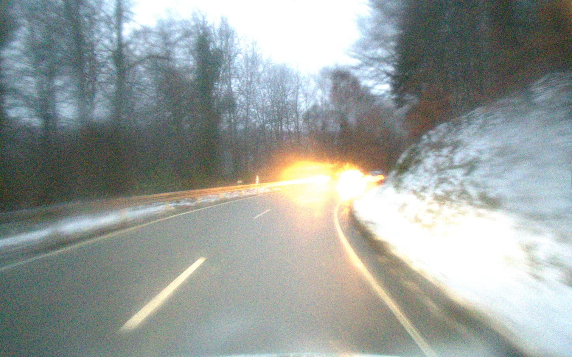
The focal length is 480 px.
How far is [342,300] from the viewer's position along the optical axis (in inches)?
238

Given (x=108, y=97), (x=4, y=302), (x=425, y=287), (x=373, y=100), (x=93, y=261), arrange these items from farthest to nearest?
(x=373, y=100) → (x=108, y=97) → (x=93, y=261) → (x=425, y=287) → (x=4, y=302)

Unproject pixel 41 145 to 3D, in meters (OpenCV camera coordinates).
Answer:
(-8.47, -0.99, 16.37)

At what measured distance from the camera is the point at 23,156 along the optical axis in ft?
50.6

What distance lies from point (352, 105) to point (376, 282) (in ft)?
102

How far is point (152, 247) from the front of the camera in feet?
31.9

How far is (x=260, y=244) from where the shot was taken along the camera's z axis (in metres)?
10.5

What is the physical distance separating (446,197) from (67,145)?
13.3 m

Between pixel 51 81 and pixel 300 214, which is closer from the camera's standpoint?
pixel 300 214

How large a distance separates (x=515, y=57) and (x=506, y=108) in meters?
1.17

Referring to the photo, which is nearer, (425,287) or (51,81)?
(425,287)

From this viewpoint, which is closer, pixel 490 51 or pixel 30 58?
pixel 490 51

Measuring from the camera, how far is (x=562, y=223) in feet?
24.2

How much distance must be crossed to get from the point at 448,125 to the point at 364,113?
19.5 m

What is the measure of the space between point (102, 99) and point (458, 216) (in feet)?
69.8

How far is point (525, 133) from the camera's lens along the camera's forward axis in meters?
10.3

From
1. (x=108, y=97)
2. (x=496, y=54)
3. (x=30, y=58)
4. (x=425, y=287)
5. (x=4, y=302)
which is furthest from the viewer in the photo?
(x=108, y=97)

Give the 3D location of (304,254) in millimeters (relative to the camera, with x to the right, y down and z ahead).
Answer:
(272, 1489, 9498)

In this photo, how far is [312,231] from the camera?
13089mm

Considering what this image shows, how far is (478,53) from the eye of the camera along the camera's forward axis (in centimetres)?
1324

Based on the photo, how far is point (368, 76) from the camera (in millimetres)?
27844

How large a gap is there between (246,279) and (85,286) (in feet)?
7.23

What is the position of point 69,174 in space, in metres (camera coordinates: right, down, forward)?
(-7.76, -0.04, 16.89)
